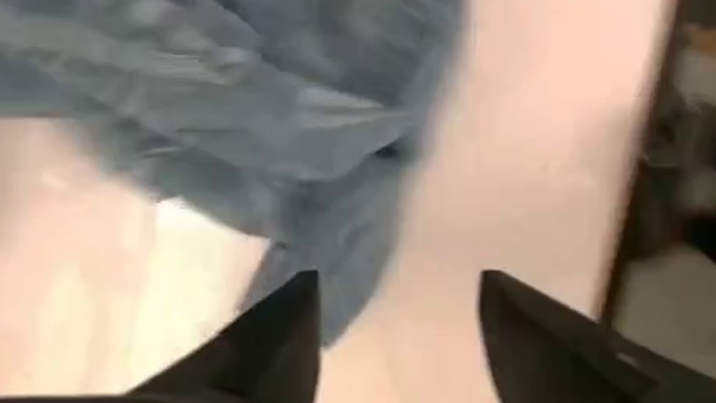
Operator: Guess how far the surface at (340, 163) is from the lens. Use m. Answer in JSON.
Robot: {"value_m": 0.381}
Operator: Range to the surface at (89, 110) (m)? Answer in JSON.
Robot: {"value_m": 0.369}
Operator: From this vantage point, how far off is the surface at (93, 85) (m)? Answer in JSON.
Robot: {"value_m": 0.361}
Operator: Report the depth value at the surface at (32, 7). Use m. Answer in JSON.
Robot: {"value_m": 0.345}
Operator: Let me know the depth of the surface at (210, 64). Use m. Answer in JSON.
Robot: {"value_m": 0.360}
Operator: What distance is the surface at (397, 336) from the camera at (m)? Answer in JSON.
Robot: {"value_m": 0.410}
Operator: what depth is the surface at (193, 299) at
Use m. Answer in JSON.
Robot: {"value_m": 0.390}
